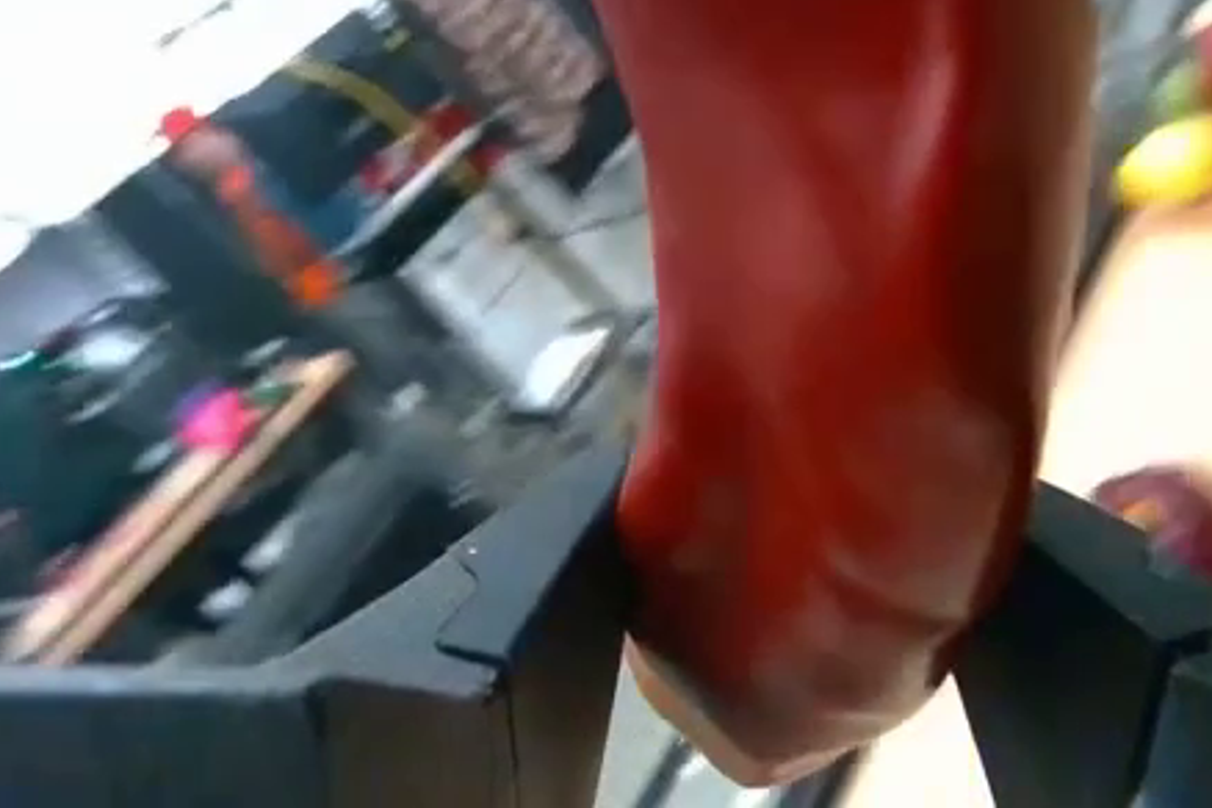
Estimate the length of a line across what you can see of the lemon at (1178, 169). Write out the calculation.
Real size ≈ 5.0 cm
Edges: (1163, 125), (1188, 199)
Size in pixels = sqrt((1188 - 1163)^2 + (199 - 125)^2) = 78 px
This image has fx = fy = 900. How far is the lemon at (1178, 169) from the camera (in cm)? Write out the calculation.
Distance = focal length * real size / size in pixels = 900 * 5.0 / 78 = 57.7 cm
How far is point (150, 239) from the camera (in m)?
2.748
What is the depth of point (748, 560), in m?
0.079
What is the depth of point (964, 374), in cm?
6.4
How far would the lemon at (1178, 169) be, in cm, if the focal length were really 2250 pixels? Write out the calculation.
Distance = focal length * real size / size in pixels = 2250 * 5.0 / 78 = 144.2 cm
